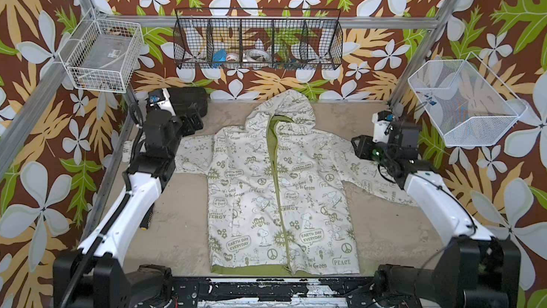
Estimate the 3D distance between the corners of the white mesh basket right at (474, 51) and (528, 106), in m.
0.236
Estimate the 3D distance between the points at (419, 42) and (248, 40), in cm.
65.0
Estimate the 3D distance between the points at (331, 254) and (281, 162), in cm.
34.8
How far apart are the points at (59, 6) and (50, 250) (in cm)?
69.3
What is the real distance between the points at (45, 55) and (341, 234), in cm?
100.7
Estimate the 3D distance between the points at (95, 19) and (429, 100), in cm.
114.2
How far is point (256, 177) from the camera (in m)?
0.991
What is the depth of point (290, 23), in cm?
94.2
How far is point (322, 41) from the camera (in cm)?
100.0
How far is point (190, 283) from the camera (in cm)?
77.3
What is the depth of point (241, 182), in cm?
96.0
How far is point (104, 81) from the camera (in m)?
0.801
